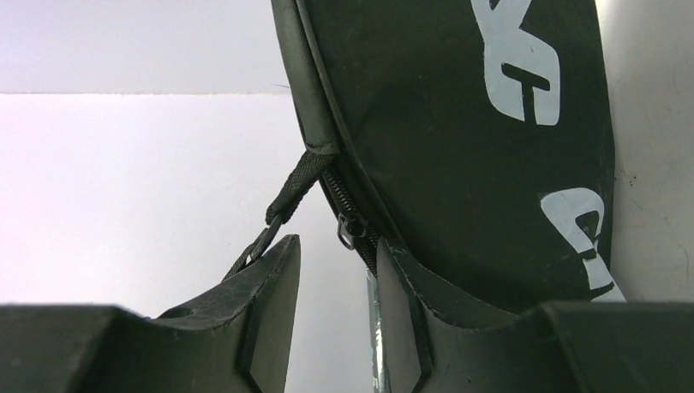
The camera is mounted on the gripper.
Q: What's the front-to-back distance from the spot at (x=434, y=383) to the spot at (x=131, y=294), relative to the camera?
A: The spot at (x=131, y=294) sits 570 millimetres further back.
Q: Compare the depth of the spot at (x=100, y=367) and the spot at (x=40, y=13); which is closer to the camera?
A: The nearer one is the spot at (x=100, y=367).
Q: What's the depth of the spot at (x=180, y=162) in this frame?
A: Approximately 704 millimetres.
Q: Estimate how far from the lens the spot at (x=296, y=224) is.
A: The camera is 716 millimetres from the spot at (x=296, y=224).
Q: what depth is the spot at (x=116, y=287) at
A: Roughly 629 millimetres from the viewpoint.
